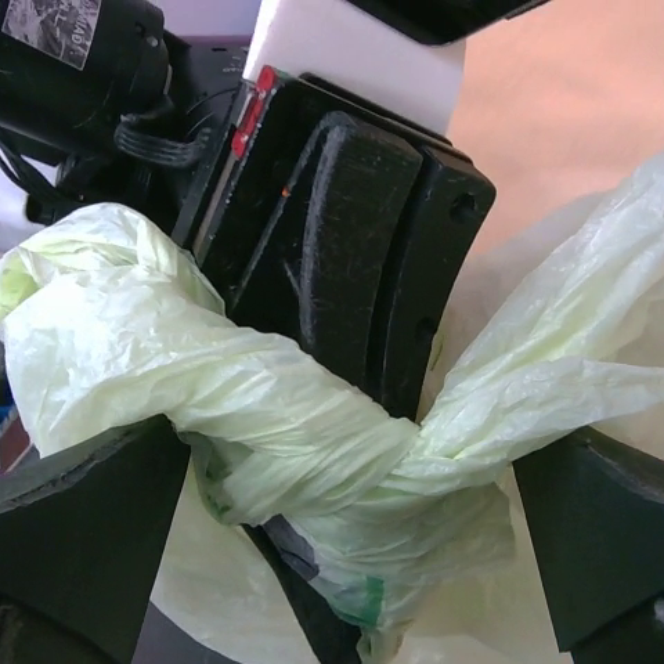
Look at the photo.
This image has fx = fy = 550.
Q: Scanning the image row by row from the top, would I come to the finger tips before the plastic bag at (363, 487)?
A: Yes.
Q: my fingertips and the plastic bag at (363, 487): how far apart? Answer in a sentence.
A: The separation between the fingertips and the plastic bag at (363, 487) measures 37 mm.
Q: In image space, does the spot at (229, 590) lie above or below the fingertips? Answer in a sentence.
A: The spot at (229, 590) appears below the fingertips in the photo.
